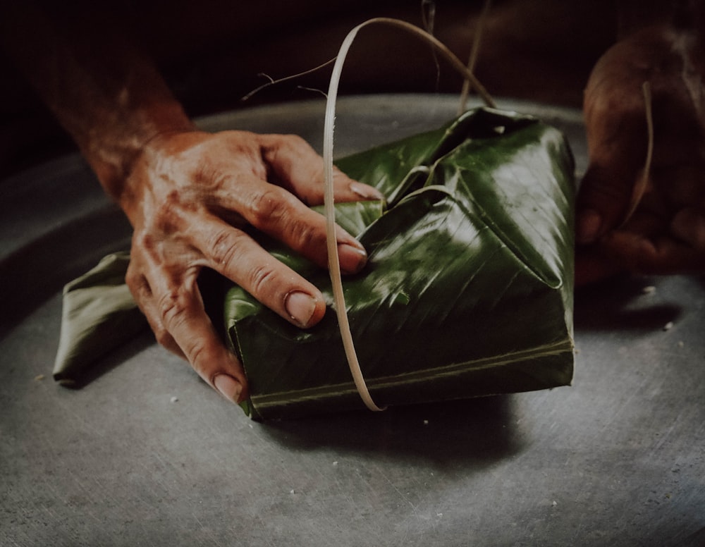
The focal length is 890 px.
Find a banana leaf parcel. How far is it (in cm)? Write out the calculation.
Position in the image: (432, 278)
Edges: (254, 416), (573, 168)
Apparent span = sqrt((573 - 254)**2 + (416 - 168)**2) = 404 px
True span ~ 20.9 cm
Distance from the camera = focal length * true span / apparent span = 890 * 20.9 / 404 = 46.0 cm
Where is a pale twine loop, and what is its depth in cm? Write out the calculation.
Position in the image: (328, 184)
Edges: (365, 404), (390, 20)
Apparent span = sqrt((390 - 365)**2 + (404 - 20)**2) = 385 px
True span ~ 17.7 cm
Distance from the camera = focal length * true span / apparent span = 890 * 17.7 / 385 = 40.9 cm
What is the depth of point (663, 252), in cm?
55.1
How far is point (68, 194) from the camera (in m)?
0.678
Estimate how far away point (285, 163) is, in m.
0.532
